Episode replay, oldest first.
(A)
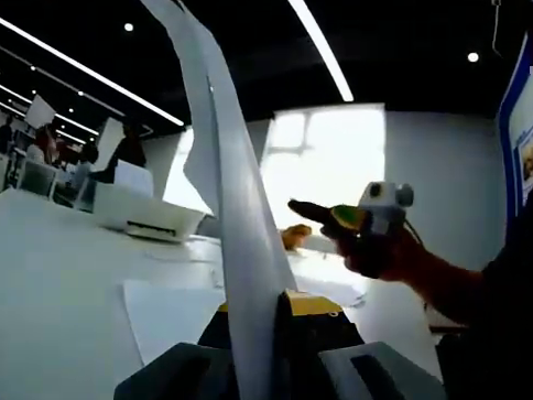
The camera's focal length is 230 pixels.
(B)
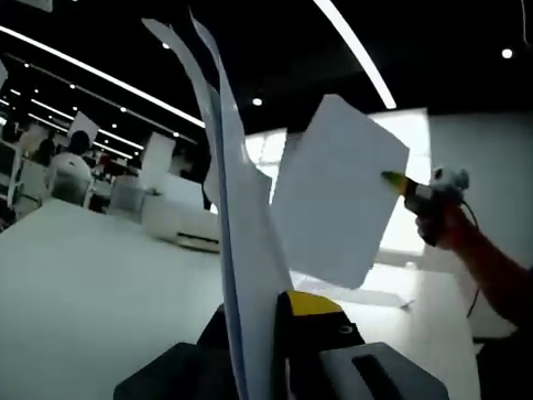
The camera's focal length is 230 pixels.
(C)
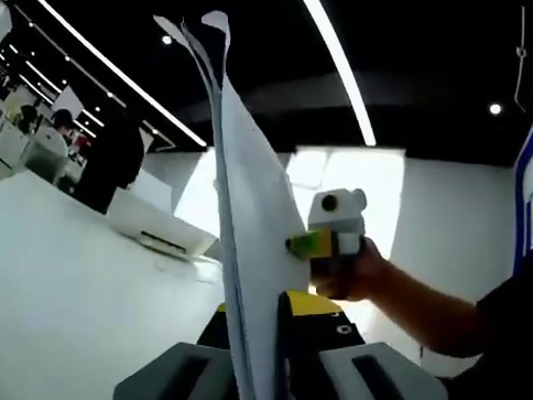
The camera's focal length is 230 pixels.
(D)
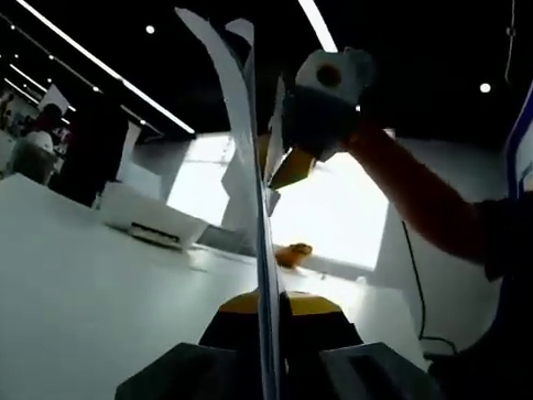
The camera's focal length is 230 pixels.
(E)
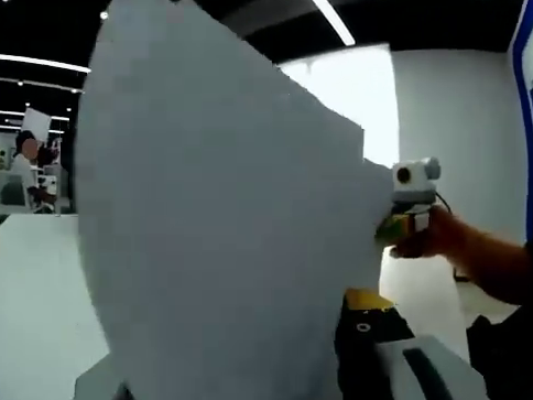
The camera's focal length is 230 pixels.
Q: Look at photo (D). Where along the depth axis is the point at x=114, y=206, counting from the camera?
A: 2.1 feet
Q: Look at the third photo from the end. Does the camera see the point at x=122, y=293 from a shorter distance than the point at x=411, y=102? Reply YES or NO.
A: YES
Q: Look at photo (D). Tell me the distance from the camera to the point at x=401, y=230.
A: 7.2 feet
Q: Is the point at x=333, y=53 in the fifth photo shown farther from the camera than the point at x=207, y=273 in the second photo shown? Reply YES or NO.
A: YES
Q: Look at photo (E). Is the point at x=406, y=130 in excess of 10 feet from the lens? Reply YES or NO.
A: NO
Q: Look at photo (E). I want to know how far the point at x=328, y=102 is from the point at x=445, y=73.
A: 4.9 feet
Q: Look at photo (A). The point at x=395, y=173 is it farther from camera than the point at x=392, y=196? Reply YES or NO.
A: YES
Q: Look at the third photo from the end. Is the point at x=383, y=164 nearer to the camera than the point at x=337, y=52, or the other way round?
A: the point at x=337, y=52
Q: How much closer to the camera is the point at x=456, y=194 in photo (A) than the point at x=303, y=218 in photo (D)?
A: 3.4 feet
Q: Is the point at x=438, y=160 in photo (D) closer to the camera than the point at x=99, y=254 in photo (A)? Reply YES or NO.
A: NO
